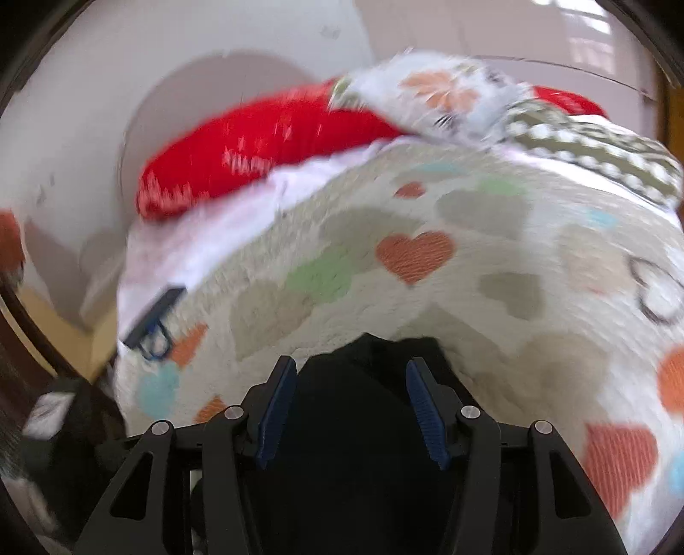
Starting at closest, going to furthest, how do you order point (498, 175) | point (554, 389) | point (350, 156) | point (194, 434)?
point (194, 434) → point (554, 389) → point (498, 175) → point (350, 156)

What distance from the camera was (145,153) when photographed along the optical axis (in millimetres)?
934

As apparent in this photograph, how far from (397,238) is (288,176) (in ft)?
1.382

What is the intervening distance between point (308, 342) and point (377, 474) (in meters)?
0.144

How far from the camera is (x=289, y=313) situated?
0.287 meters

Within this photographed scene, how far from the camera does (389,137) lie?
0.583 metres

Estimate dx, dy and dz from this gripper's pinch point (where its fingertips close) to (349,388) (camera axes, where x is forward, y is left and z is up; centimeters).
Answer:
(5.5, 0.1, -3.2)

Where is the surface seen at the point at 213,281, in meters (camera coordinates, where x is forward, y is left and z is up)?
(0.387, 0.219, 0.020)

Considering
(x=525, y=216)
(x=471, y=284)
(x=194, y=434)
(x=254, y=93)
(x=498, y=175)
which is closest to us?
(x=194, y=434)

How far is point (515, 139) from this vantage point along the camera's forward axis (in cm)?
37.6

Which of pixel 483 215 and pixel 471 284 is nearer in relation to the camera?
pixel 471 284

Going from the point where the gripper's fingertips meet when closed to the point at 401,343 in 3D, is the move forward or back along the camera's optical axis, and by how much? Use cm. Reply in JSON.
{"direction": "forward", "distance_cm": 7.6}

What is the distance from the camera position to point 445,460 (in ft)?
0.204

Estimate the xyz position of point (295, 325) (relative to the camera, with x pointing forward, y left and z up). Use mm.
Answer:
(273, 56, -33)

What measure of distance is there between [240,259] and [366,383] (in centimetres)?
31.2

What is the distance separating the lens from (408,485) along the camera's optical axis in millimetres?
130

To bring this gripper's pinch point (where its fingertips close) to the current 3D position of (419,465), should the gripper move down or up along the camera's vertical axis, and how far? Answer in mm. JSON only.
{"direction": "down", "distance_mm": 72}

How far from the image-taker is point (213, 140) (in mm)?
575

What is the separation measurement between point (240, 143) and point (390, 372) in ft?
2.246

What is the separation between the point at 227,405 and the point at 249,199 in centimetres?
54.9

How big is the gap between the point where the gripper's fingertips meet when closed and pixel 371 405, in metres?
0.061

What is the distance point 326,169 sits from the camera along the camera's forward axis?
1.761 feet

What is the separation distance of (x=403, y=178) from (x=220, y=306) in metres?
0.347

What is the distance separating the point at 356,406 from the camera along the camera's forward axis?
17.5cm

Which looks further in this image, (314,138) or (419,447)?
(314,138)

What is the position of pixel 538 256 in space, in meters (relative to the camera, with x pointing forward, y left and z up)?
(0.227, -0.204, 0.040)

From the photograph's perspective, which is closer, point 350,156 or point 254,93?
point 350,156
